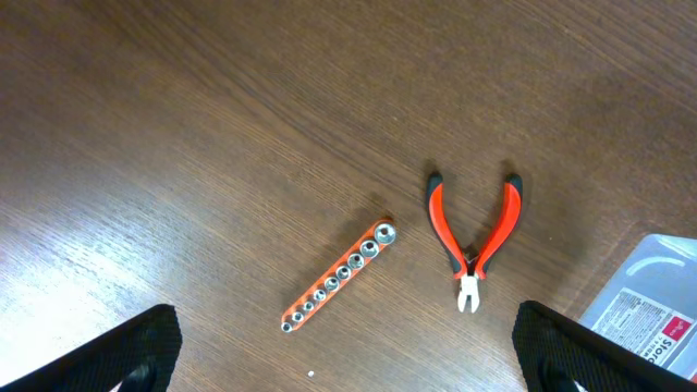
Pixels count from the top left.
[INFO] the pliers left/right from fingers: right 0.092 m
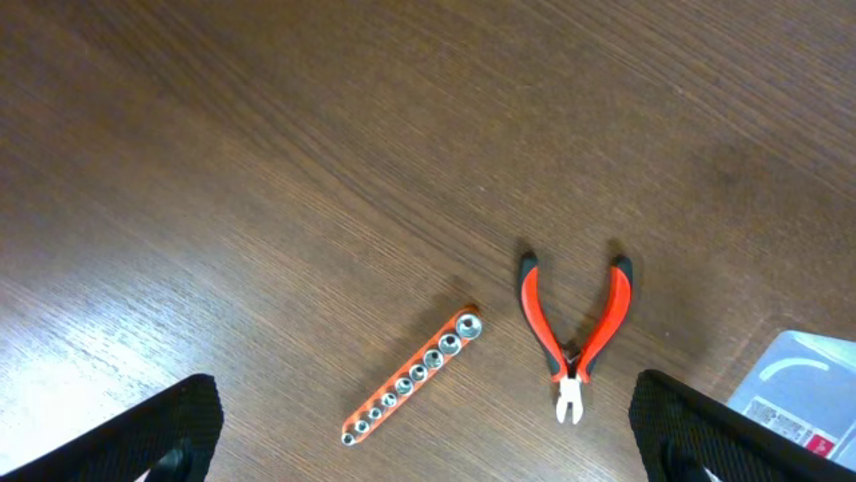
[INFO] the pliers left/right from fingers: right 0.092 m
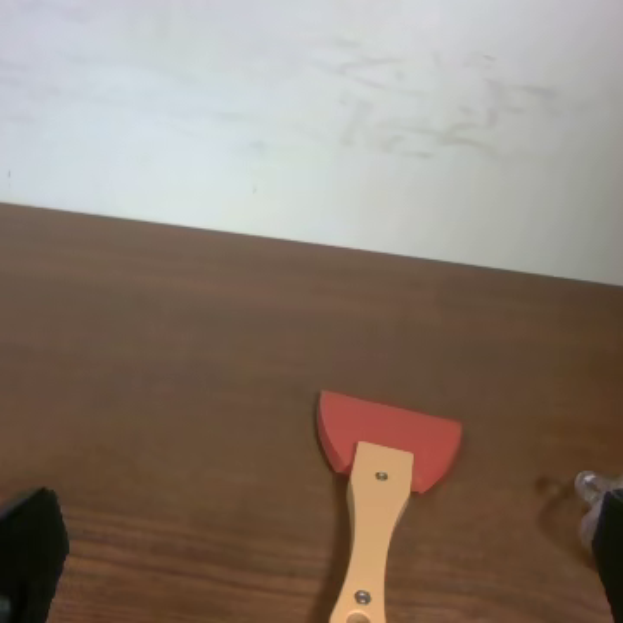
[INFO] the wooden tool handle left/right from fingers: right 0.032 m
